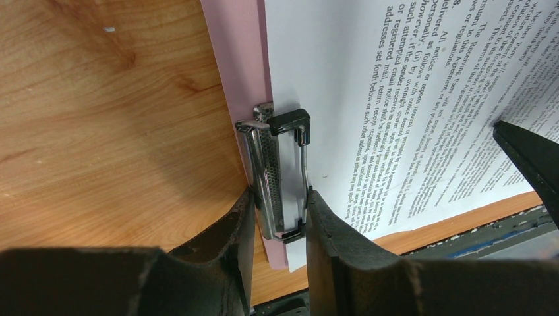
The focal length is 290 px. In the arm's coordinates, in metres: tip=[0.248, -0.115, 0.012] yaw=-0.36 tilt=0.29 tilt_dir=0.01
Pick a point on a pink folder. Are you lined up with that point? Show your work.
Pink folder: pixel (235, 21)
Spot straight below the gripper: (281, 194)
Error right in the picture ≈ -0.016 m
Error up in the picture ≈ 0.087 m
Picture right, in the arm's axes = (cos(yaw), sin(yaw)) = (cos(-0.36), sin(-0.36)) = (0.936, -0.352)
Picture up, in the arm's axes = (-sin(yaw), cos(yaw)) = (0.352, 0.936)
Move = error right × picture right + error up × picture up = -0.016 × (0.936, -0.352) + 0.087 × (0.352, 0.936) = (0.016, 0.087) m
New position = tip + move = (0.248, -0.115) + (0.016, 0.087) = (0.264, -0.028) m
Distance to move = √(0.016² + 0.087²) = 0.088 m
Lined up (within 0.02 m)? 0.088 ≥ 0.02, so no
